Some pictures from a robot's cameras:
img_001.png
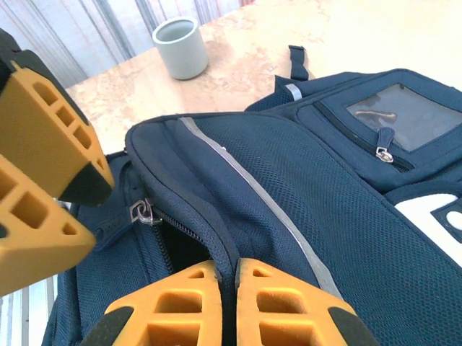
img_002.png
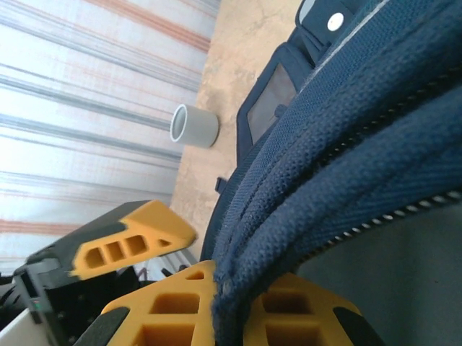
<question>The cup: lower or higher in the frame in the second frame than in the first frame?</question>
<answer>lower</answer>
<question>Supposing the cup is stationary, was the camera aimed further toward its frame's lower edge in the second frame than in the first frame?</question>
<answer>no</answer>
